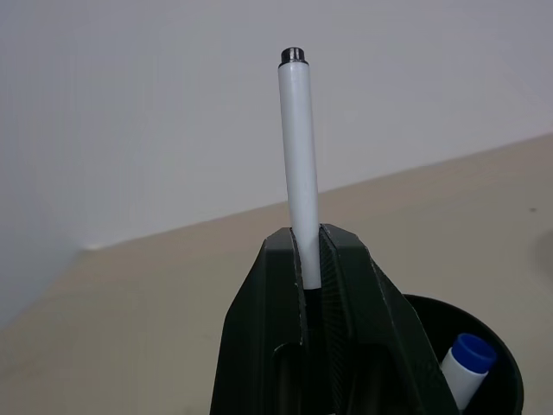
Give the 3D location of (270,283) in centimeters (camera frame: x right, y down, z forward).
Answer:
(-0.1, 1.5, 6.8)

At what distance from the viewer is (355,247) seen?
0.246 ft

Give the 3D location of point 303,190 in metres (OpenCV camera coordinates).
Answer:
(0.008, -0.005, 0.092)

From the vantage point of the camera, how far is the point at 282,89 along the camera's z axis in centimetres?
9.2

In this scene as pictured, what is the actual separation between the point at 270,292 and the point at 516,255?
37.2 cm

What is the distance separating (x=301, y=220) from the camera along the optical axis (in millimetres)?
92

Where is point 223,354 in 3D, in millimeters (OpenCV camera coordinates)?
(-9, 26, 60)

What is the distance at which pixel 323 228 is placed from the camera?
0.301 ft

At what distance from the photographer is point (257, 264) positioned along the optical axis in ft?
0.24

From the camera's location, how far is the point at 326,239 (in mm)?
83

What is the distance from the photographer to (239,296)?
0.07 metres

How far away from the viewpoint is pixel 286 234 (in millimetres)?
90

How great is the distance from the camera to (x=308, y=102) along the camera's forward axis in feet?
0.30
